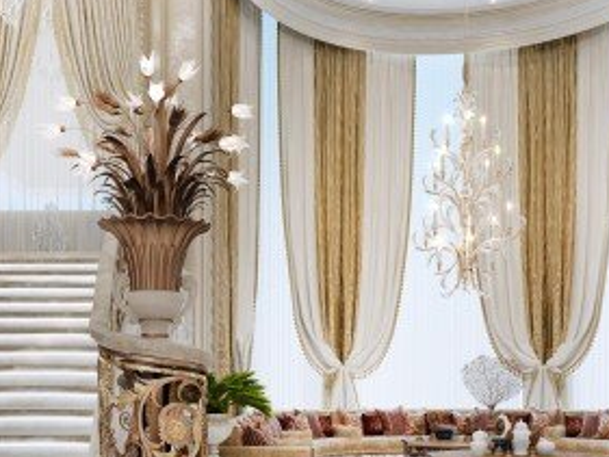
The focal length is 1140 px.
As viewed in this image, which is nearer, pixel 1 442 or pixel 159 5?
pixel 1 442

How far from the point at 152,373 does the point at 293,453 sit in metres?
3.91

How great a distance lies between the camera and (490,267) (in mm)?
13698

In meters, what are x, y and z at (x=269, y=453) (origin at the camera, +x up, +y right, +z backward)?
(-1.70, -0.26, -8.62)

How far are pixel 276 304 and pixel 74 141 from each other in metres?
4.37

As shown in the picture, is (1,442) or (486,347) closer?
(1,442)

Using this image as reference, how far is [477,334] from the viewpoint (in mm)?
14347

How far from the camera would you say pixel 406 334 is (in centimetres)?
1445

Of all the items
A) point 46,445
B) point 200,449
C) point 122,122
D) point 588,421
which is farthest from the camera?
point 588,421

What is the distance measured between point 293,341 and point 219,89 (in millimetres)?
3639

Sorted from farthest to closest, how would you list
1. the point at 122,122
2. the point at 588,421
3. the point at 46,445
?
the point at 588,421, the point at 122,122, the point at 46,445

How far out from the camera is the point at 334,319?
1423cm

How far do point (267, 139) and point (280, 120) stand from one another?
303 mm

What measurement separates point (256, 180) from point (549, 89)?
390 cm

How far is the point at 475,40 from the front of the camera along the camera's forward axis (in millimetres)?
14771

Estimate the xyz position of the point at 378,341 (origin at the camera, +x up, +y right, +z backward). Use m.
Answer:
(-1.41, 0.92, -14.28)

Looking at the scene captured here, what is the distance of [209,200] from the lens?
37.0ft

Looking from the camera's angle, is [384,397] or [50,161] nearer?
[50,161]

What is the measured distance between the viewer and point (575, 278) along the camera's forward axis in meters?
14.0

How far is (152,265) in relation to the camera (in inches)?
237

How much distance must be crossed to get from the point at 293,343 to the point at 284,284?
737mm

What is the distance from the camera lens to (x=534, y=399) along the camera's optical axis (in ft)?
45.9

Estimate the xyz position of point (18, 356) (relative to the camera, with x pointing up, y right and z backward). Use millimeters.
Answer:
(-810, -1813, -7223)
